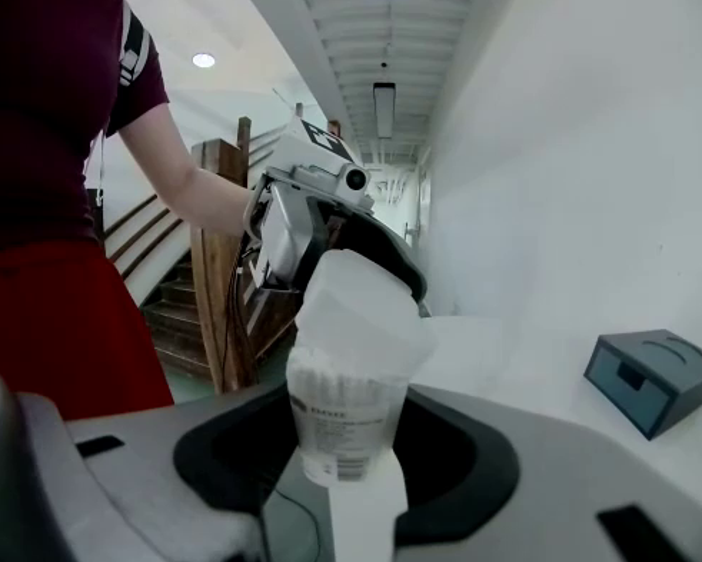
Prompt: Along the viewing direction, how far away is the wooden staircase at pixel (189, 298)? Use m. Return JSON.
Response: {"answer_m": 1.55}

Prompt: Does the spot at pixel (411, 276) appear closer to the camera than the spot at pixel (160, 316) in this picture? Return JSON.
Response: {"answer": true}

Prompt: Please tell me whether the spot at pixel (518, 335) or the spot at pixel (466, 166) is farther from the camera. Return JSON.
Response: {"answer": "spot at pixel (466, 166)"}

Prompt: Is the separation between the spot at pixel (456, 248) and the camera under 1m? Return JSON.
Response: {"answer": false}

Prompt: Ranking the spot at pixel (299, 179) and the spot at pixel (256, 349) by distance from the camera, which comes out farther? Return JSON.
Response: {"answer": "spot at pixel (256, 349)"}

